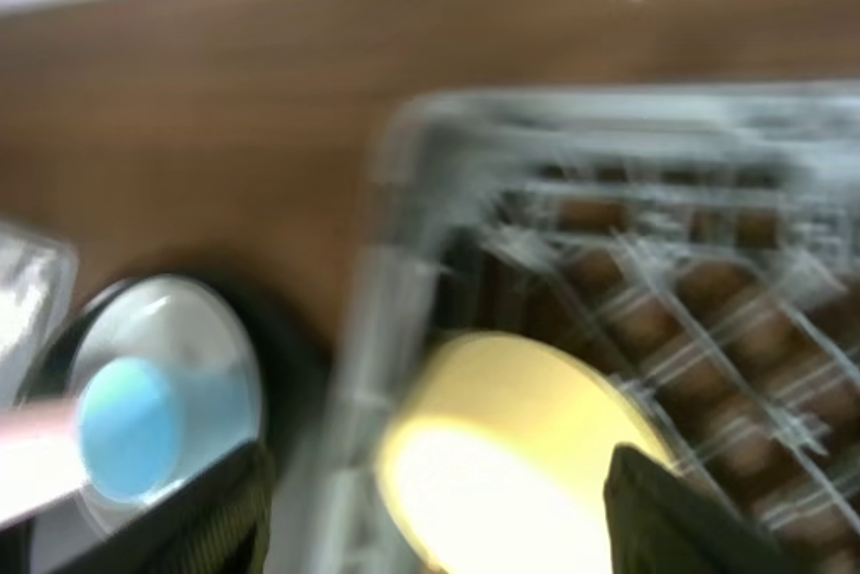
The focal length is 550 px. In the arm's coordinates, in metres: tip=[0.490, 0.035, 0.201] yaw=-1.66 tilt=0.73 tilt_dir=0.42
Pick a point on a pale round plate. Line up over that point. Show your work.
Pale round plate: pixel (167, 323)
Where the gripper would land: (551, 424)
Offset right in the picture ~ -0.309 m
Offset up in the picture ~ 0.052 m
Picture right, in the arm's axes = (cos(yaw), sin(yaw)) = (cos(-1.66), sin(-1.66)) = (-0.089, -0.996)
Picture up, in the arm's axes = (-sin(yaw), cos(yaw)) = (0.996, -0.089)
Move = offset right * picture right + offset up * picture up = -0.309 * (-0.089, -0.996) + 0.052 * (0.996, -0.089) = (0.079, 0.303) m
New position = tip + move = (0.490, 0.035) + (0.079, 0.303) = (0.569, 0.338) m
Distance to move = sqrt(0.079**2 + 0.303**2) = 0.313 m
Lined up already (within 0.02 m)? 0.313 >= 0.02, so no
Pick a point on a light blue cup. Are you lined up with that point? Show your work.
Light blue cup: pixel (164, 419)
Where the gripper would land: (551, 424)
Offset right in the picture ~ -0.226 m
Offset up in the picture ~ -0.010 m
Picture right, in the arm's axes = (cos(yaw), sin(yaw)) = (cos(-1.66), sin(-1.66)) = (-0.089, -0.996)
Picture up, in the arm's axes = (-sin(yaw), cos(yaw)) = (0.996, -0.089)
Move = offset right * picture right + offset up * picture up = -0.226 * (-0.089, -0.996) + (-0.010) * (0.996, -0.089) = (0.010, 0.226) m
New position = tip + move = (0.490, 0.035) + (0.010, 0.226) = (0.500, 0.261) m
Distance to move = sqrt(0.010**2 + 0.226**2) = 0.226 m
Lined up (within 0.02 m)? 0.226 >= 0.02, so no
